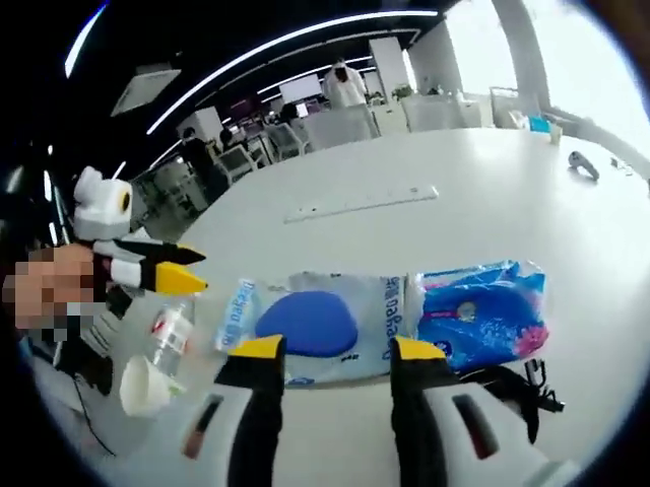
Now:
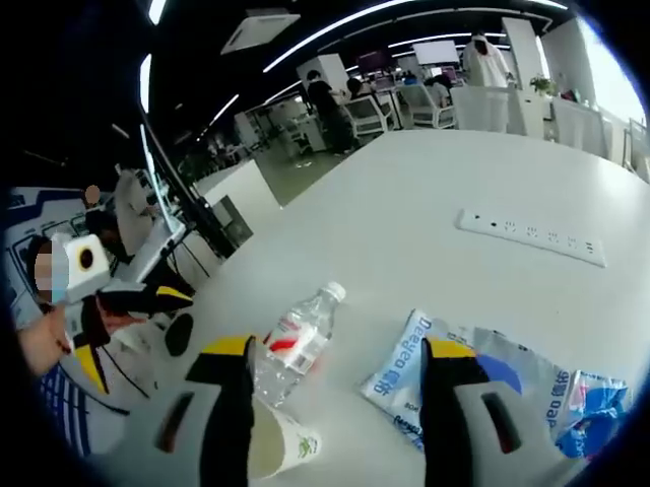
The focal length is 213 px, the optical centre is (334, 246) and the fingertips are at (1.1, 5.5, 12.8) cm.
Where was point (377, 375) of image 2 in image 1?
[221, 331]
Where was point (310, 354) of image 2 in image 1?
[179, 334]
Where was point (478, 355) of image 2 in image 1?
[294, 293]
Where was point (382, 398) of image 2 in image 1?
[229, 346]
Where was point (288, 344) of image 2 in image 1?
[160, 325]
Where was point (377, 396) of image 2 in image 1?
[227, 347]
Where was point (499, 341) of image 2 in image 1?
[312, 278]
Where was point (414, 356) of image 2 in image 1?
[247, 310]
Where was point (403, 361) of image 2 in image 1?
[238, 315]
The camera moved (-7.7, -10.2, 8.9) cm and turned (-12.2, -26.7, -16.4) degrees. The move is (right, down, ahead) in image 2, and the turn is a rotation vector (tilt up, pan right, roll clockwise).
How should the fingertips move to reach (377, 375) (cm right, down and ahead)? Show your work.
Match in image 1: (221, 331)
Lens distortion: too large to triangulate
Depth by eye ~ 17.3 cm
Right of the camera ~ 4.0 cm
Down from the camera ~ 12.4 cm
From the fingertips = (right, down, depth) - fingertips = (4.0, 12.4, 17.3) - (1.1, 5.5, 12.8) = (2.9, 6.9, 4.5) cm
Is that point where the fingertips would close? no
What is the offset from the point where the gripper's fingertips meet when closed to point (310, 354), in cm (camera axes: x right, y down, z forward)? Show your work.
Match in image 1: (179, 334)
Lens distortion: large, but it mostly cancels out here
With the camera's turn undone = (179, 334) rotated by (12.2, 26.7, 16.4) degrees = (293, 249)
Parallax in y = 249 - 354 = -105 px
Pixels from centre = 249 - 246 = 3 px
Depth = (focal length * move down - pixels from centre * move ahead) / parallax = (213 * (-10.2) - 3 * 8.9) / (-105) = (-2172.6 - 26.7) / (-105) = -2199.3 / (-105) = 20.9 cm
Right of the camera ~ -2.7 cm
Down from the camera ~ 11.8 cm
From the fingertips = (right, down, depth) - fingertips = (-2.7, 11.8, 20.9) - (1.1, 5.5, 12.8) = (-3.8, 6.3, 8.1) cm
Is that point where the fingertips would close? no
